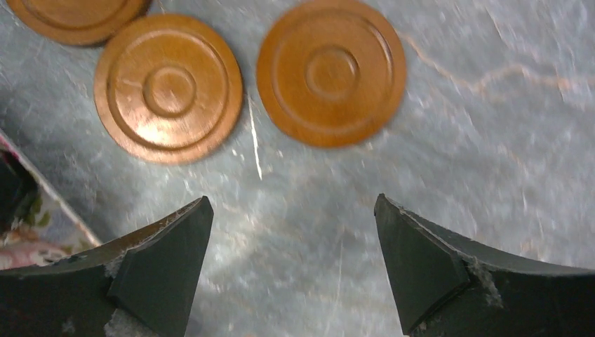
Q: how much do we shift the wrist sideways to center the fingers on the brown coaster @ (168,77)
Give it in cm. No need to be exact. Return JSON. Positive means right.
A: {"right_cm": -9}
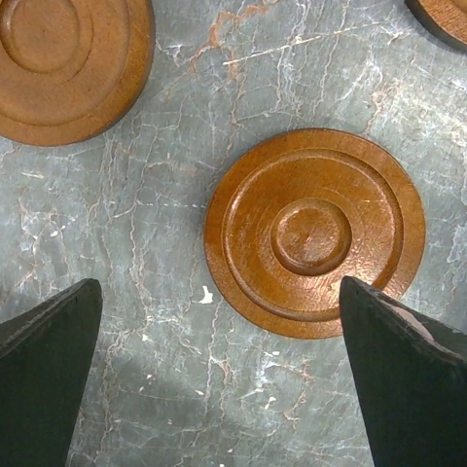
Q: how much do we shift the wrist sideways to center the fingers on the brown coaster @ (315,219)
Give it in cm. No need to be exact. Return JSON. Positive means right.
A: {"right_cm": 5}
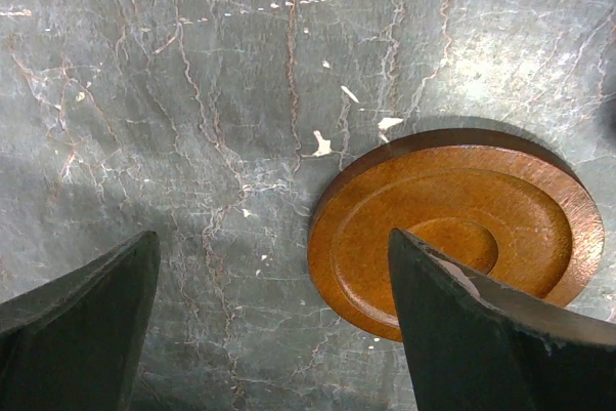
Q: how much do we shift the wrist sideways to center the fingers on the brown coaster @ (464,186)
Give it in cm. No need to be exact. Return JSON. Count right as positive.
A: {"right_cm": 7}
